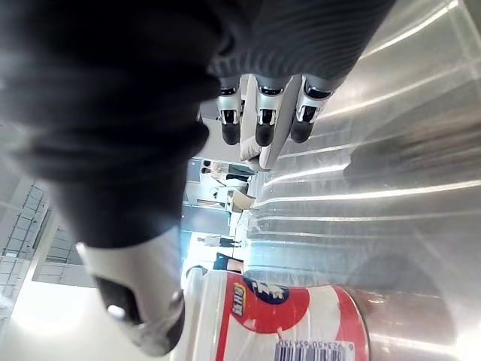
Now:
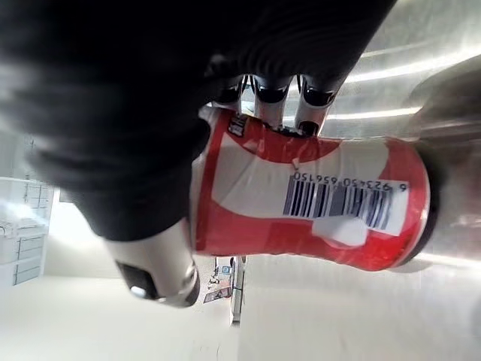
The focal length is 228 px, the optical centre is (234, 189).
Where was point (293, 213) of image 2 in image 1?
out of view
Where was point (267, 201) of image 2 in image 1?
out of view
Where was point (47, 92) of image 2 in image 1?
on the gripper
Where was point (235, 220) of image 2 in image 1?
out of view
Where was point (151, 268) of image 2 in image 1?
on the gripper
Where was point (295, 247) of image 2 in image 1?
out of view
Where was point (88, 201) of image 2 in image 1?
on the gripper
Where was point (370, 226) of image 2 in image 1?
out of view
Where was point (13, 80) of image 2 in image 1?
on the gripper
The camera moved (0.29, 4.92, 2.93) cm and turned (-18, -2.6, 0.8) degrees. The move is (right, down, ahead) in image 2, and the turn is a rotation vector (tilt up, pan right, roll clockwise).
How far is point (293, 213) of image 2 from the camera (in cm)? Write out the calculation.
Same point in image 1: out of view, so can't triangulate
Depth by eye ≈ 9.1 cm
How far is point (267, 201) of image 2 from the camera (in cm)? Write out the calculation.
Same point in image 1: out of view, so can't triangulate
Depth by eye ≈ 9.0 cm
